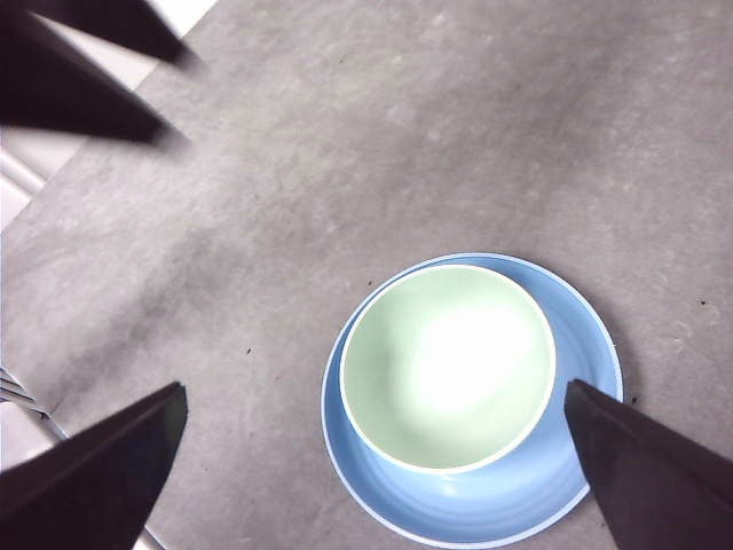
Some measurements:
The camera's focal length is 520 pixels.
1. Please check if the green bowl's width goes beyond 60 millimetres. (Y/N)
Y
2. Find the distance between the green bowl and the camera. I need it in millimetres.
roughly 369 millimetres
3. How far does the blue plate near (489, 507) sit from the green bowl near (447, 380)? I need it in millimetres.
roughly 86 millimetres
